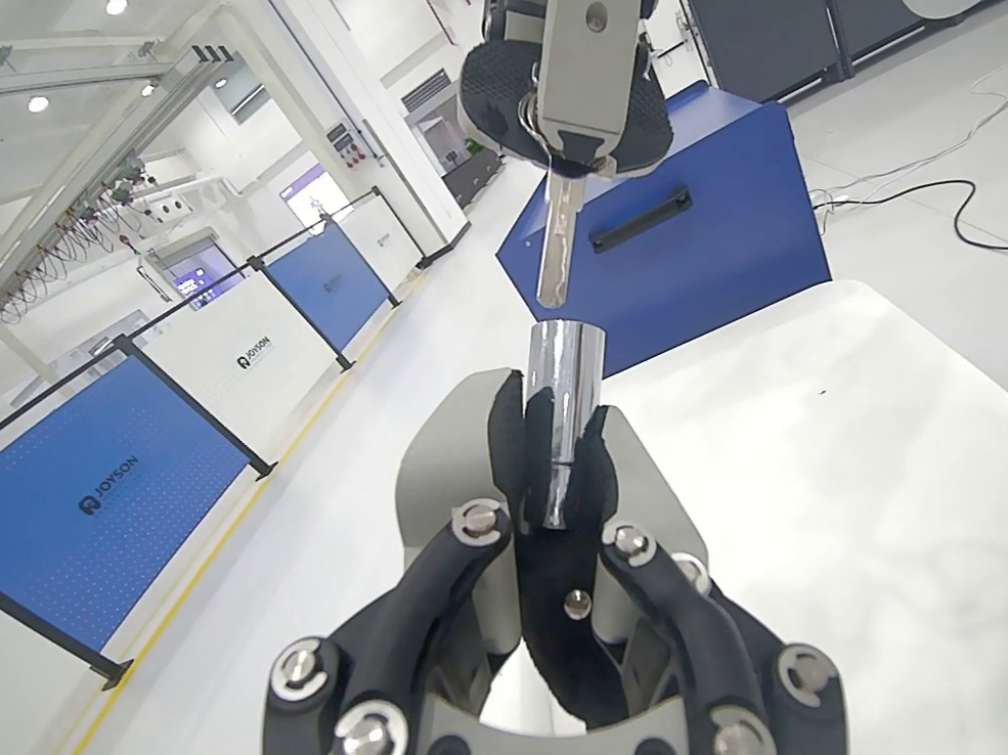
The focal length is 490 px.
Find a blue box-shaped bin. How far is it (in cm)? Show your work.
Pixel: (704, 240)
Edge pixels: (518, 288), (799, 165)
Apparent span = √((799 − 518)² + (288 − 165)²) = 307 px
Actual span ≈ 39.8 cm
Distance from the camera = focal length × actual span / apparent span = 490 × 39.8 / 307 = 63.5 cm
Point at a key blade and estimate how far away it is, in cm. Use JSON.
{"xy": [564, 192], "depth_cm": 13.0}
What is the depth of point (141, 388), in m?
2.73
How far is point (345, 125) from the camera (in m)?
5.51
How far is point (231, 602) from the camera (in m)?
2.14
